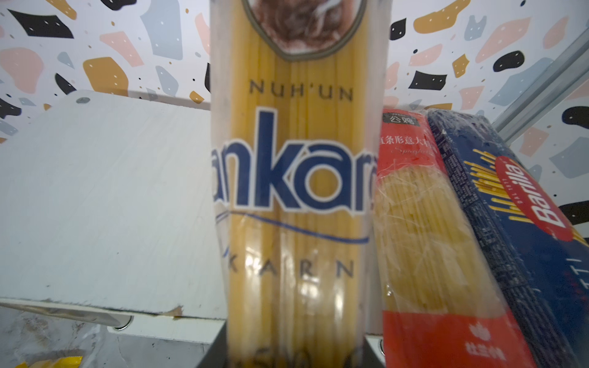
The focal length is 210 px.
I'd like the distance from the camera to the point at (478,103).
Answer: 33.0 centimeters
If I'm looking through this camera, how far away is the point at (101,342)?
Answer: 37.2 centimeters
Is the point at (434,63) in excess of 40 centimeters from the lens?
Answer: no
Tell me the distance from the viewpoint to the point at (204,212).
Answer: 16.9 centimeters
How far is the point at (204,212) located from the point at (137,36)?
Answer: 24.1 centimeters
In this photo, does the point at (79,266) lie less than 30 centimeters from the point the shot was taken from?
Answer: yes
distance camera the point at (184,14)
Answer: 24.0 centimeters
